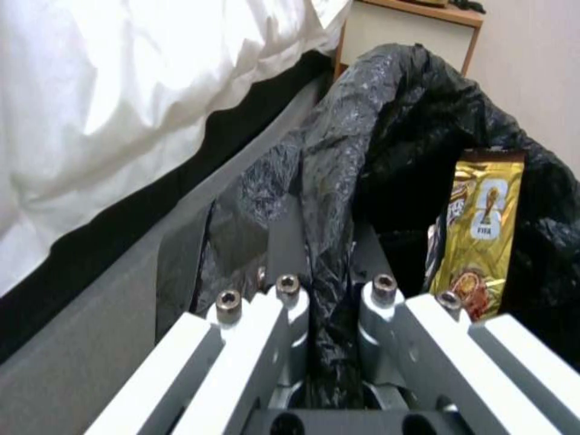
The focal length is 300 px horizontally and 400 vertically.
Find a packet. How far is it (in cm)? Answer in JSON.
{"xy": [480, 222], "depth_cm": 18.0}
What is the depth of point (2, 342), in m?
0.309
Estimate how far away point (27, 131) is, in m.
0.236
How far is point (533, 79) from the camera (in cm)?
105.0
